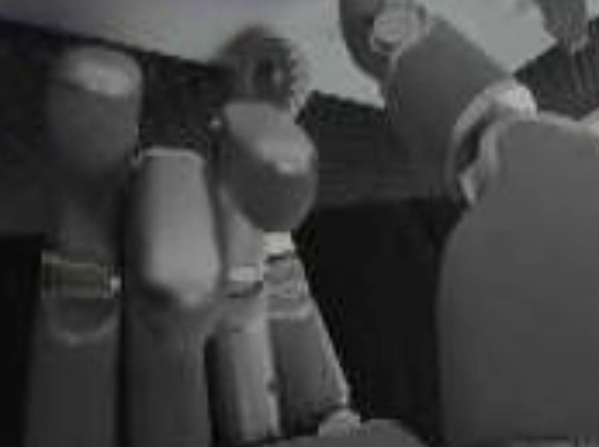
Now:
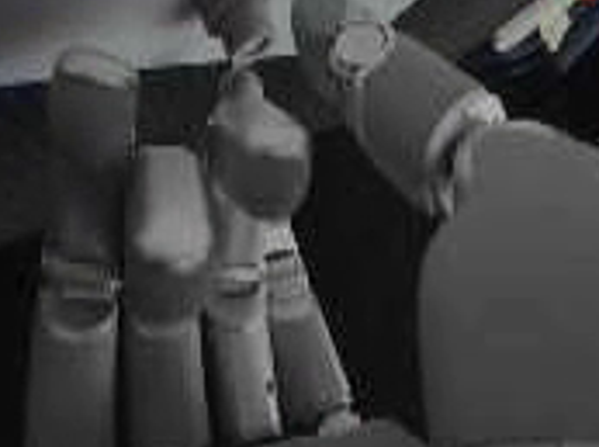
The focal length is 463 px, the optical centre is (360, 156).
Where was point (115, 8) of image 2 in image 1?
[285, 8]
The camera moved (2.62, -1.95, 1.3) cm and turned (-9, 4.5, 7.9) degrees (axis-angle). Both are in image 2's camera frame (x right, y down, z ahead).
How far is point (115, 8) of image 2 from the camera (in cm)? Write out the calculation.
Match in image 1: (285, 8)
Lens distortion: too large to triangulate
Depth ≈ 10.9 cm
